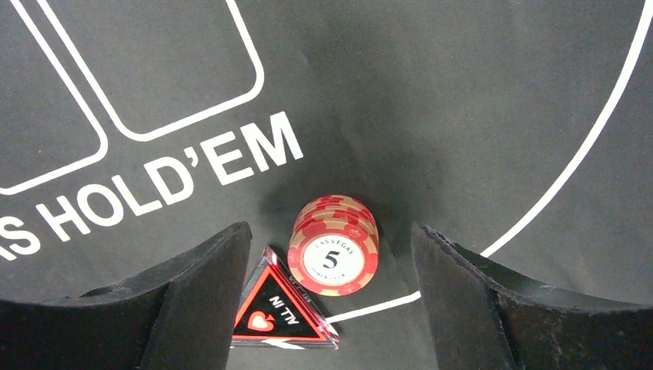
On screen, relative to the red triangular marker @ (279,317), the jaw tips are higher.
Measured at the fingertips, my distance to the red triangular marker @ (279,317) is 0.06 meters.
